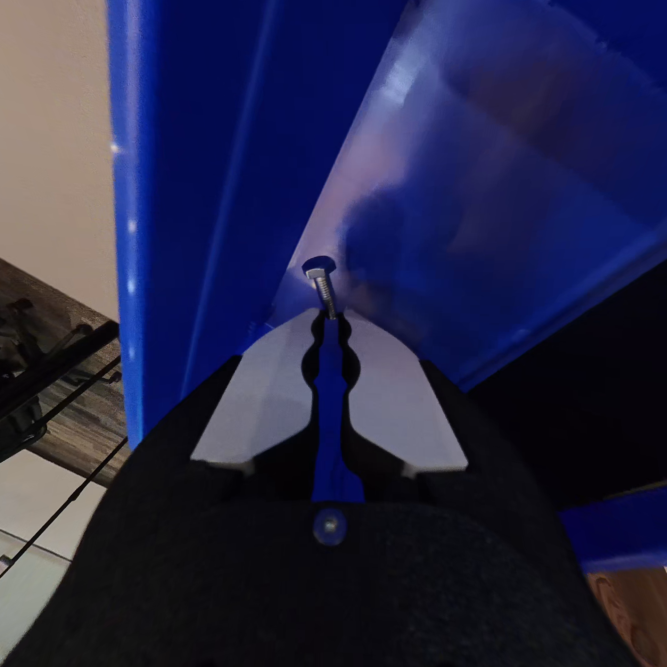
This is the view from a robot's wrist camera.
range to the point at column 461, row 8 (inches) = 4
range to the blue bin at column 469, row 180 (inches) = 5
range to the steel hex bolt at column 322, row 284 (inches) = 5
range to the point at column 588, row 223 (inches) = 5
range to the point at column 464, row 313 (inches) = 6
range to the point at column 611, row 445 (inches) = 4
